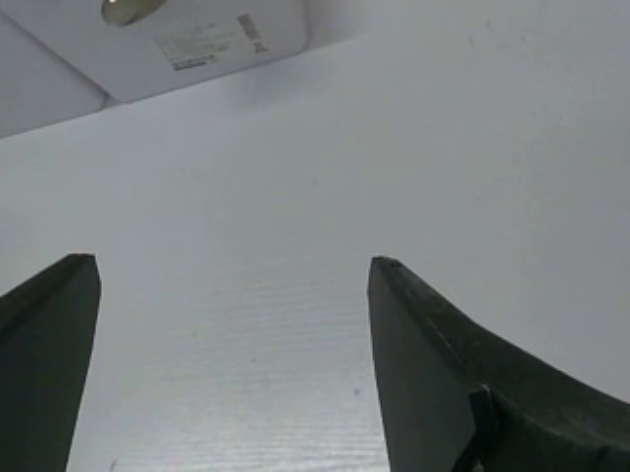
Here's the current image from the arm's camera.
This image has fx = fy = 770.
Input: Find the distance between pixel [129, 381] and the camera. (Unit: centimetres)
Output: 44.2 cm
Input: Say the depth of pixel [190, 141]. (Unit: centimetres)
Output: 48.3 cm
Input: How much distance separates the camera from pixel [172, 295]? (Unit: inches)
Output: 17.7 in
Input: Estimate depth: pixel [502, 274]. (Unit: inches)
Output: 15.3 in
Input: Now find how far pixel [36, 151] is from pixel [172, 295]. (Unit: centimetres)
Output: 16.7 cm
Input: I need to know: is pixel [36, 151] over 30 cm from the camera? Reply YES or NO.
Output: YES
